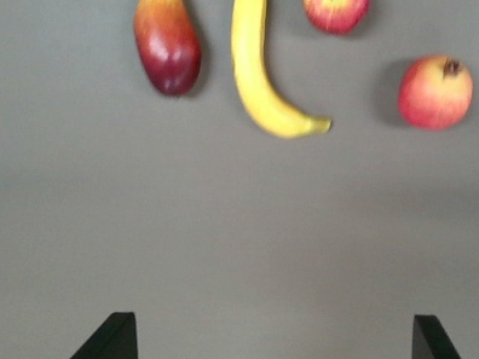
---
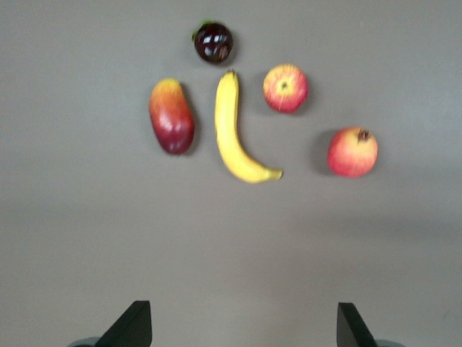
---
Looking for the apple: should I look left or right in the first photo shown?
right
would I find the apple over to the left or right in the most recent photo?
right
